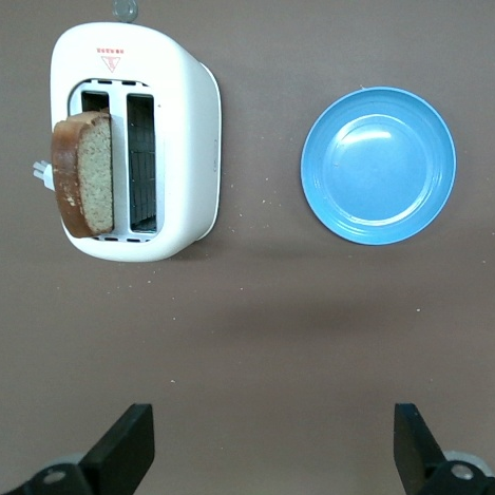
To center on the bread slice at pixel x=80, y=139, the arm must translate left.
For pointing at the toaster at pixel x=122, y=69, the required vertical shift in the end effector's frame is up.
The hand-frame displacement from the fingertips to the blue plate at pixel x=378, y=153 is 110 mm right, 165 mm up and 385 mm forward.
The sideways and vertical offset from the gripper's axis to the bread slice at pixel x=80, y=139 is 165 mm left and 142 mm up.
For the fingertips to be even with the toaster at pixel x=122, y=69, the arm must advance 219 mm.
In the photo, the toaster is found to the left of the gripper.
